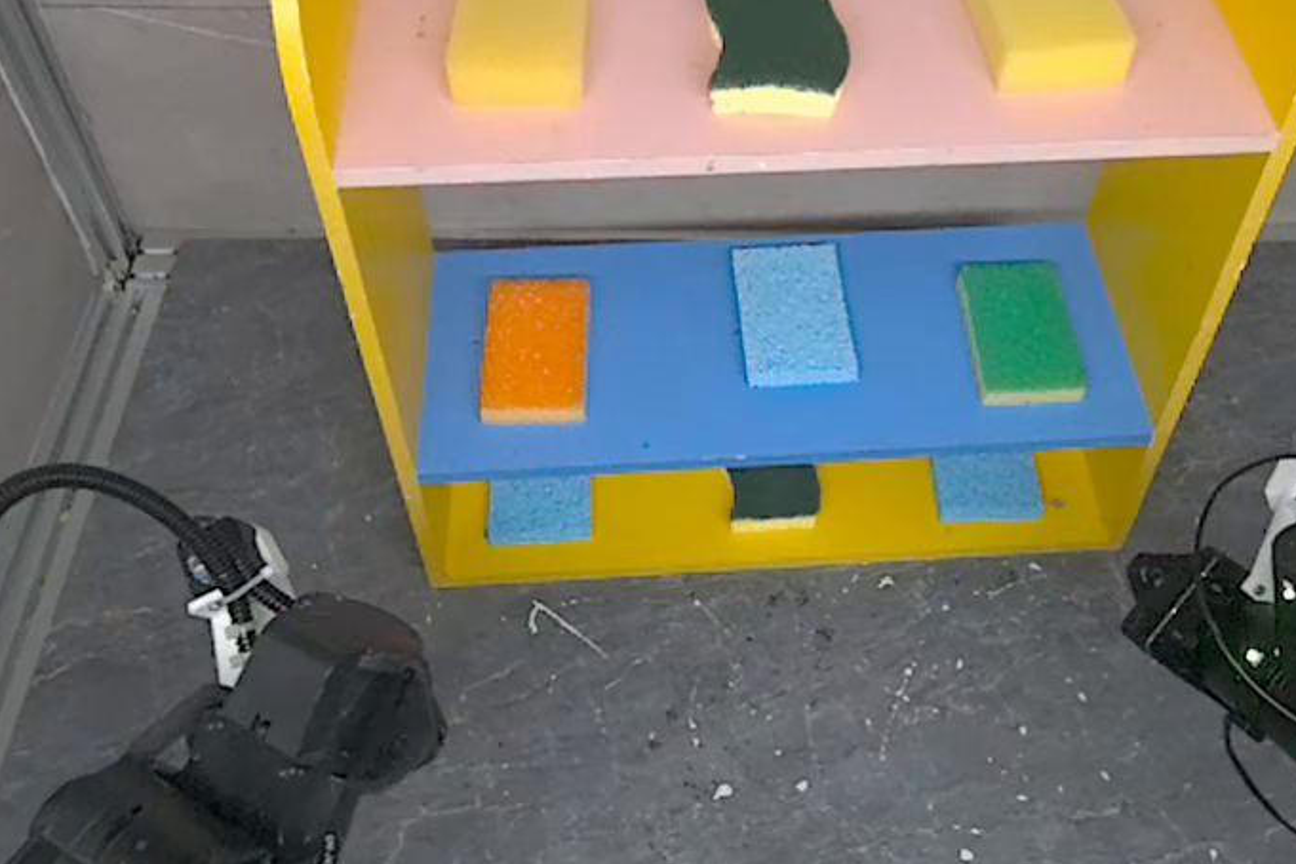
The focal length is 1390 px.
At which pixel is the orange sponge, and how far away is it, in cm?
(535, 333), 95.6 cm
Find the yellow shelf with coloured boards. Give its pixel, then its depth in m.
(832, 246), 1.006 m
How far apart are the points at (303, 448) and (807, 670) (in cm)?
43.3
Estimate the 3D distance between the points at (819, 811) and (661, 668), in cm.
14.7
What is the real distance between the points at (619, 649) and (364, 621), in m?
0.40
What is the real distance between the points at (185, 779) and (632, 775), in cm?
42.0
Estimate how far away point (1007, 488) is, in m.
1.03
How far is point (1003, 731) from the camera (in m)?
0.94
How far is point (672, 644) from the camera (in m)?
0.98
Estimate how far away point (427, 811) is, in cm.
90.4
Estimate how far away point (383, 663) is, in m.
0.55
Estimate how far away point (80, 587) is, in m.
1.01
